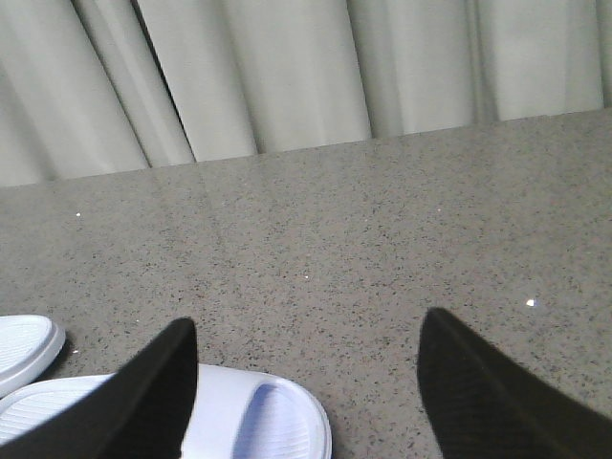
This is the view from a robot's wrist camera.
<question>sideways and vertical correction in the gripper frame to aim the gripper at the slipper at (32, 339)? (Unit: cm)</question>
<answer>The sideways and vertical offset from the gripper's axis to the slipper at (32, 339) is 22.1 centimeters to the left and 15.4 centimeters down.</answer>
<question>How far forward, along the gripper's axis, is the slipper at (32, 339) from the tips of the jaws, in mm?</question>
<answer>In the pointing direction, the distance still to close between the jaws and the slipper at (32, 339) is 227 millimeters.</answer>
